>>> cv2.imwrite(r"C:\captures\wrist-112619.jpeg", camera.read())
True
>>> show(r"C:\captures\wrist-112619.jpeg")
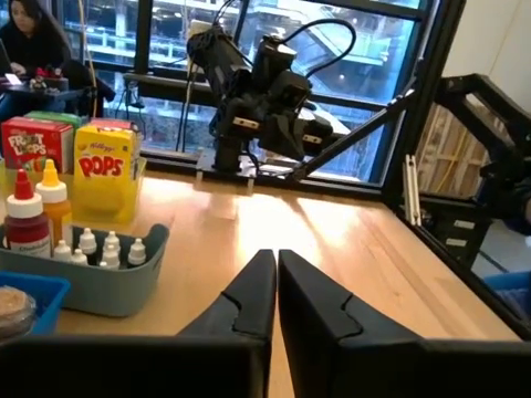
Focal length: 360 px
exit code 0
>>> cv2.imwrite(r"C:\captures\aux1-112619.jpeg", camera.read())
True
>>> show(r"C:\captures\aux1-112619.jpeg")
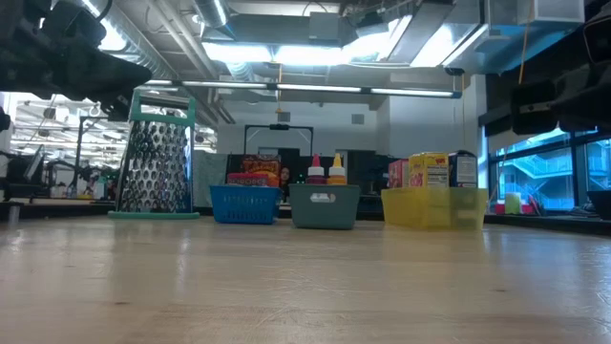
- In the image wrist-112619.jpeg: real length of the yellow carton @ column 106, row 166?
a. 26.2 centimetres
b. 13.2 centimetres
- b.
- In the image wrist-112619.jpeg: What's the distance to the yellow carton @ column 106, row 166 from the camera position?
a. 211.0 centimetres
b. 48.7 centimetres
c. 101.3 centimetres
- b.
